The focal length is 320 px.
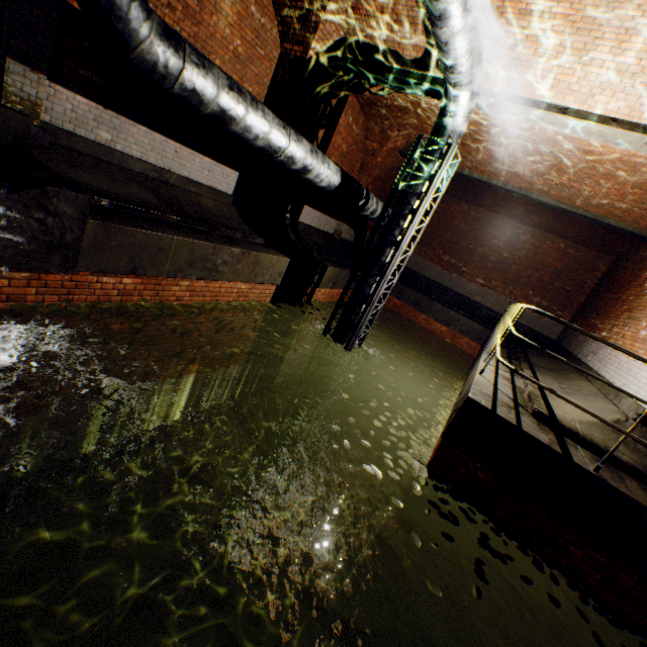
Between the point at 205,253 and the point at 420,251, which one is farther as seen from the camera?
the point at 420,251

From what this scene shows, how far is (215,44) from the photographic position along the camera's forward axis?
6.18 metres

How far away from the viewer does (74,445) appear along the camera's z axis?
5.55m

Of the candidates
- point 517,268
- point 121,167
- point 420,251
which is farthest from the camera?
point 420,251

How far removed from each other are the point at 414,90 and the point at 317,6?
2402 mm

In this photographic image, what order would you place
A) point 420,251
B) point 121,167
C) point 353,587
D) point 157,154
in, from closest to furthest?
point 353,587 → point 121,167 → point 157,154 → point 420,251

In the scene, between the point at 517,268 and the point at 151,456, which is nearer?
the point at 151,456

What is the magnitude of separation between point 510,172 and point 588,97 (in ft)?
15.7

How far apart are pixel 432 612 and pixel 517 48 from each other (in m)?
8.40

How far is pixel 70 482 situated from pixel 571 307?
16967mm

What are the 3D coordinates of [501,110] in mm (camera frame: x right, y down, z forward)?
(3340, -3983, 6055)

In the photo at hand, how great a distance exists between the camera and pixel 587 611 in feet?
12.2

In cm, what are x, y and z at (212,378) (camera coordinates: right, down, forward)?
(-266, 132, 778)

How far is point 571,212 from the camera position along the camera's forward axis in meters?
9.48

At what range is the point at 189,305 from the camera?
5.87 m

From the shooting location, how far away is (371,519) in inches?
287

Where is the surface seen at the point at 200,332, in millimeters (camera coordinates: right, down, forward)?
(-2507, 175, 6602)

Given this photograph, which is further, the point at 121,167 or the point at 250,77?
the point at 250,77

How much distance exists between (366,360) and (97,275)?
12.5 m

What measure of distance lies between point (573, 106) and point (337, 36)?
4.66m

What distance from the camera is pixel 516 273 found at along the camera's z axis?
563 inches

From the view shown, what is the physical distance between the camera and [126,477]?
20.2 ft

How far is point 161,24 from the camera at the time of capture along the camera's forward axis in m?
3.25
